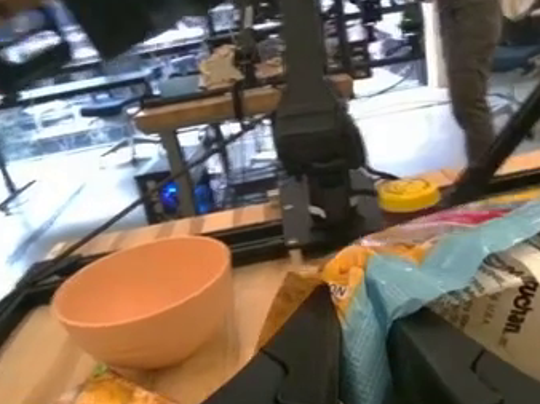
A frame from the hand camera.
As far as I can tell, the tan bowl is 48.0 cm from the camera.
The true width of the tan bowl is 12.9 cm.
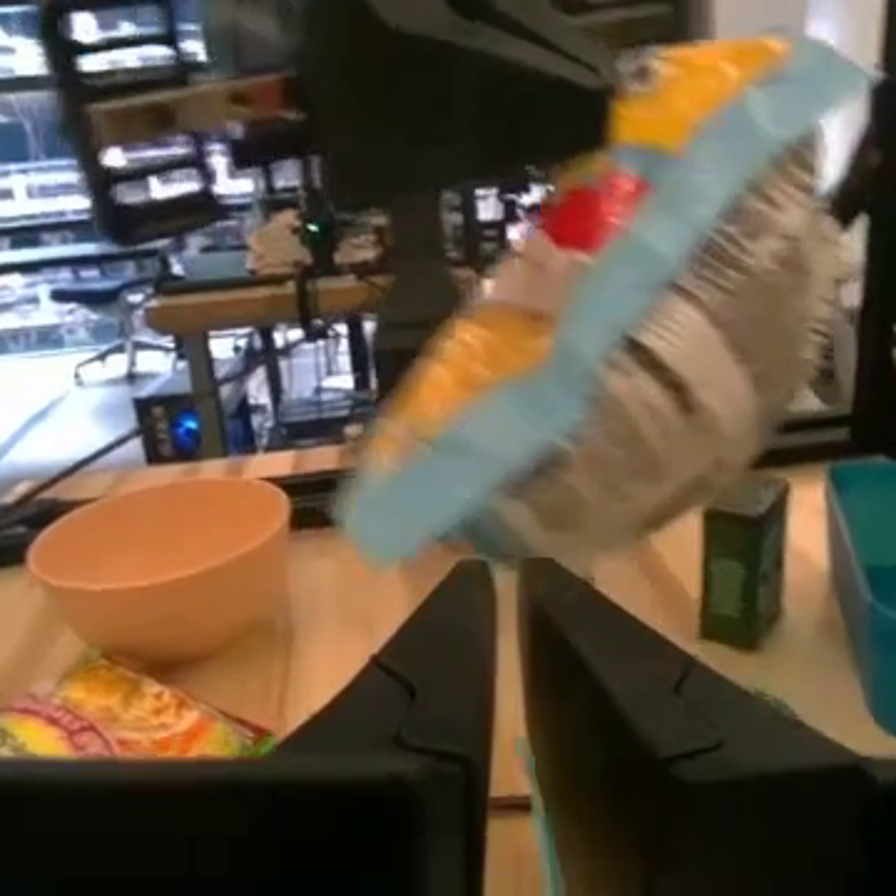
As far as I can tell, the tan bowl is 53.9 cm from the camera.
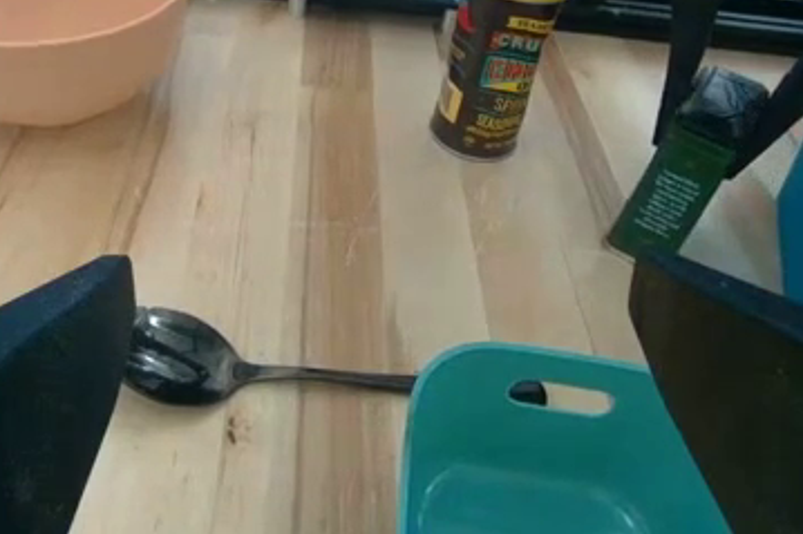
As far as I can tell, the container at <535, 479> is 24.8 cm from the camera.
